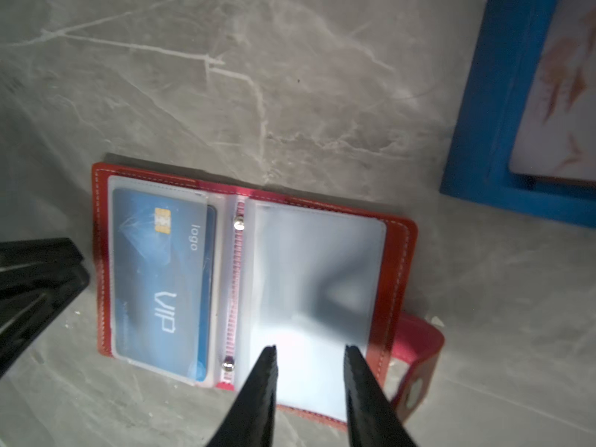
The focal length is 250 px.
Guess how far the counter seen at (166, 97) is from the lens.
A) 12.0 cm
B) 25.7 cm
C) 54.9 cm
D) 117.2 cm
A)
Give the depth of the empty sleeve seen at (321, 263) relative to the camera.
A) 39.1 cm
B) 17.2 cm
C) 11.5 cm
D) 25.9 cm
C)
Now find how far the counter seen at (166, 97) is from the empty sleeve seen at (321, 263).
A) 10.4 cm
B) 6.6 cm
A)
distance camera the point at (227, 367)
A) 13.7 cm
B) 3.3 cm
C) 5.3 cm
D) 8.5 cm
A)
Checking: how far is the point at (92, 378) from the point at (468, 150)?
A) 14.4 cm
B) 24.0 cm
B)
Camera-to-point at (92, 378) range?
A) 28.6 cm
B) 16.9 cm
B)
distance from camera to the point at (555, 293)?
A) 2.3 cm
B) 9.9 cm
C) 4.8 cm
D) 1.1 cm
B)
